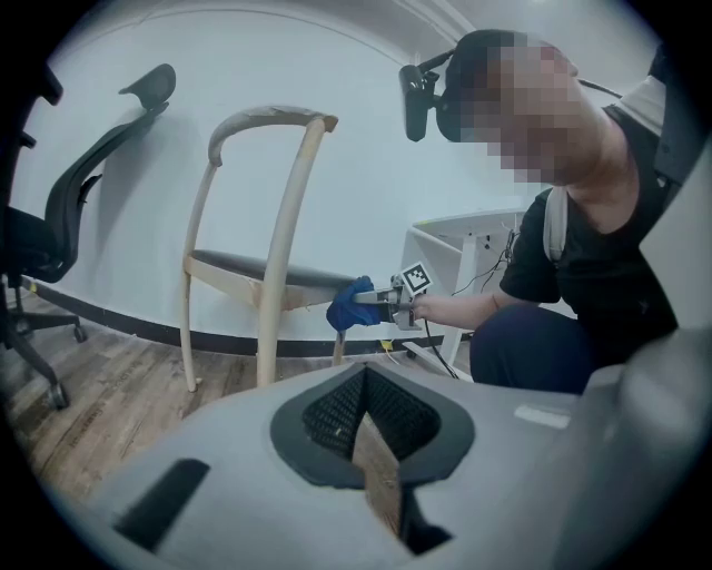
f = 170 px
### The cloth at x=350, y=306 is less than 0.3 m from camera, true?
no

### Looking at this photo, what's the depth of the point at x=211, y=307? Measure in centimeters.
It's about 55 cm away.

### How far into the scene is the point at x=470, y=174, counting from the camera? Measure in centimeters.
I'd say 118 cm.

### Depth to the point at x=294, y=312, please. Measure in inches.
Depth: 28 in.

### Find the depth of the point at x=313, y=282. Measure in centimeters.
Its depth is about 29 cm.

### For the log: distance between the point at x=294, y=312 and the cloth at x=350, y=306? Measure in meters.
~0.41 m

